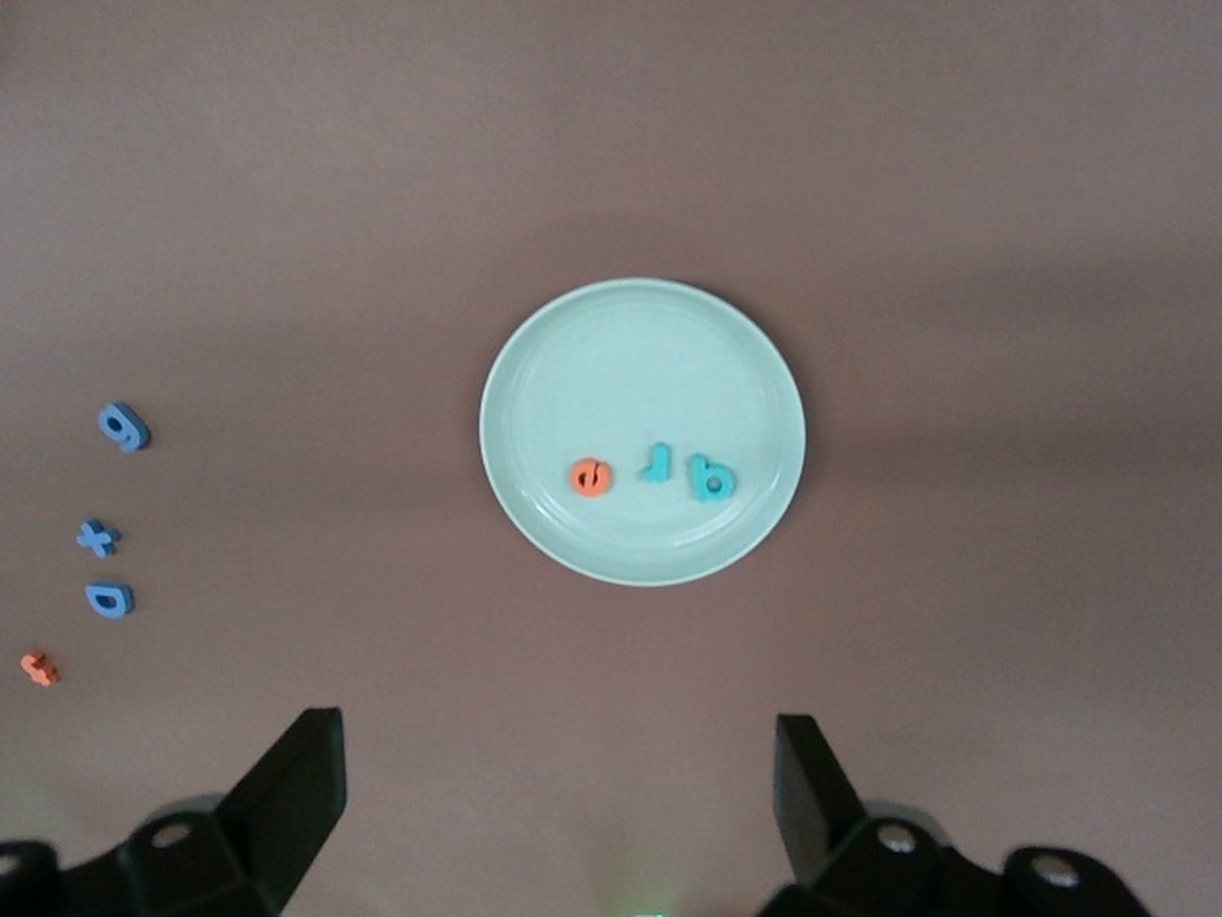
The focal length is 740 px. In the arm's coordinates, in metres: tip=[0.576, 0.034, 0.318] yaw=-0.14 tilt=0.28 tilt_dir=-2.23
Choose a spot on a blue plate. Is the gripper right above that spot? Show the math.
Blue plate: pixel (642, 381)
Going straight down, the gripper lands at: (663, 380)
Offset right in the image ≈ -0.013 m
Offset up in the image ≈ 0.000 m
Image right, in the arm's axes = (cos(yaw), sin(yaw)) = (cos(-0.14), sin(-0.14)) = (0.990, -0.140)
Image up, in the arm's axes = (-sin(yaw), cos(yaw)) = (0.140, 0.990)
Move = offset right × image right + offset up × image up = -0.013 × (0.990, -0.140) + 0.000 × (0.140, 0.990) = (-0.013, 0.002) m
New position = tip + move = (0.576, 0.034) + (-0.013, 0.002) = (0.563, 0.036) m
Distance to move = √((-0.013)² + 0.002²) = 0.013 m
Lined up (within 0.02 m)? 0.013 < 0.02, so yes
